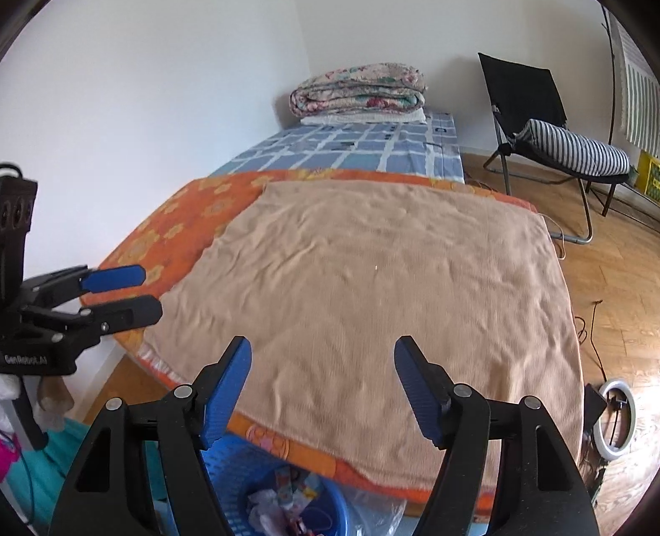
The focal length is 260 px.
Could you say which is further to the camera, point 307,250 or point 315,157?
point 315,157

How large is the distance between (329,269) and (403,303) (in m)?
0.123

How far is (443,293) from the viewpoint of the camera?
1.062ft

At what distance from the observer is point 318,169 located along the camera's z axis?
2.302ft

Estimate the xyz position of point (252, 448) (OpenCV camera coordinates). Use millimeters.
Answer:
(-117, 275, 310)

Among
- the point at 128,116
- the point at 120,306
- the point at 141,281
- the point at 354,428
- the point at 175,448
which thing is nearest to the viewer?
the point at 175,448

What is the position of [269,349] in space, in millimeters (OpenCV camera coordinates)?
(-74, 100, 301)

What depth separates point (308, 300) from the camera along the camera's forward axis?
348 mm

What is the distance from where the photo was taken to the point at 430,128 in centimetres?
103.6

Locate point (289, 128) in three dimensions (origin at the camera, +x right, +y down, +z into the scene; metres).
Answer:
(-0.239, -0.844, 1.380)

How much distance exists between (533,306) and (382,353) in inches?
9.29

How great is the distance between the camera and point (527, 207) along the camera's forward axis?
0.477 metres

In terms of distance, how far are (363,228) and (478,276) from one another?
211 mm

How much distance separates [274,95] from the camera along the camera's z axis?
49.67 inches

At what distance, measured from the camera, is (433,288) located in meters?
0.332

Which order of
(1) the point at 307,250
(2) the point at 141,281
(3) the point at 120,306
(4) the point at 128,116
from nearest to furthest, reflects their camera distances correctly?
1. (3) the point at 120,306
2. (2) the point at 141,281
3. (1) the point at 307,250
4. (4) the point at 128,116

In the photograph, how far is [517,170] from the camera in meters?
1.281

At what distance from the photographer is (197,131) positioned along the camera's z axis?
88.4 cm

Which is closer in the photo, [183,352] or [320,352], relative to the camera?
[320,352]

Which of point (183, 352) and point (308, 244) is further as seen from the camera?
point (308, 244)

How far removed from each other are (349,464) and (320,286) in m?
0.236

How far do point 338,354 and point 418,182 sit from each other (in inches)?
18.99

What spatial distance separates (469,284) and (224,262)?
15.87 inches
